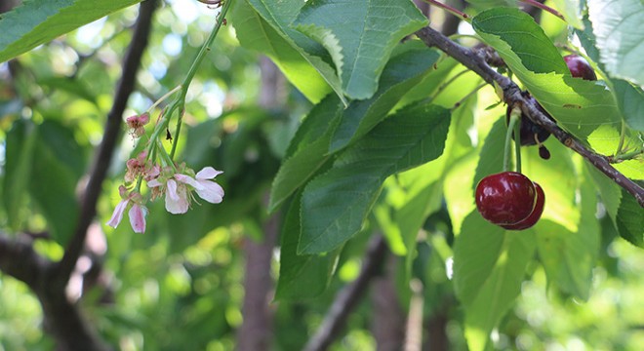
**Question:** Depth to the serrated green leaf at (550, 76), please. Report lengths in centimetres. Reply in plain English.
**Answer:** Relative to the camera, the serrated green leaf at (550, 76) sits at a depth of 39.2 cm.

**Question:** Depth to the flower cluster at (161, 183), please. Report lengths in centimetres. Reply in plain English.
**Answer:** Relative to the camera, the flower cluster at (161, 183) sits at a depth of 41.3 cm.

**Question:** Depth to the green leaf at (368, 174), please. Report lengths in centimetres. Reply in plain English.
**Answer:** Relative to the camera, the green leaf at (368, 174) sits at a depth of 45.0 cm.

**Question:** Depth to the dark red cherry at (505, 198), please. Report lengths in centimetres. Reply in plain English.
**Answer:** Relative to the camera, the dark red cherry at (505, 198) sits at a depth of 43.1 cm.

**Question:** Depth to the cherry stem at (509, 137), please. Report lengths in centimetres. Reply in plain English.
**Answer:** Relative to the camera, the cherry stem at (509, 137) sits at a depth of 43.4 cm.

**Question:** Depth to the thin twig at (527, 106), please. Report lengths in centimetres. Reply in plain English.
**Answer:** Relative to the camera, the thin twig at (527, 106) sits at a depth of 42.4 cm.

